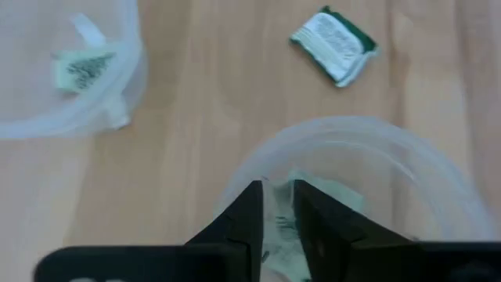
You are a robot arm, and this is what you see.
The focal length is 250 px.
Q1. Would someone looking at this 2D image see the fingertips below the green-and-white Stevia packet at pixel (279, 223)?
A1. No.

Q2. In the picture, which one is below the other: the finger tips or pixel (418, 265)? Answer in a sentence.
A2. Pixel (418, 265) appears below the finger tips in the picture.

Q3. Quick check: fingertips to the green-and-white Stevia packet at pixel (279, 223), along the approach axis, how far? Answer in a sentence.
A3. Looking down the gripper's axis, the fingertips are behind the green-and-white Stevia packet at pixel (279, 223) by 2.3 cm.

